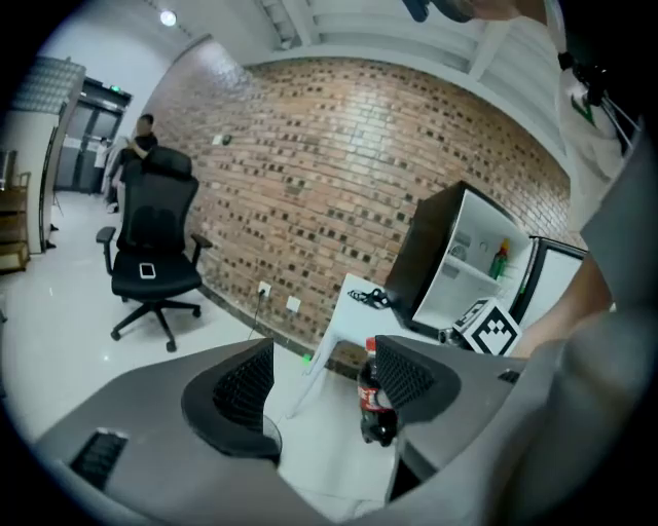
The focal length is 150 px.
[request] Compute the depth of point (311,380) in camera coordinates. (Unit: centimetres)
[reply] 50.5 cm
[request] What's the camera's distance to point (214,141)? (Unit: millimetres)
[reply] 1054 mm
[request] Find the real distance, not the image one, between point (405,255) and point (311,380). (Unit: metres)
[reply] 0.641 m
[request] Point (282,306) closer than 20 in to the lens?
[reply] no
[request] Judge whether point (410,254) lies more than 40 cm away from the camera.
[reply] yes
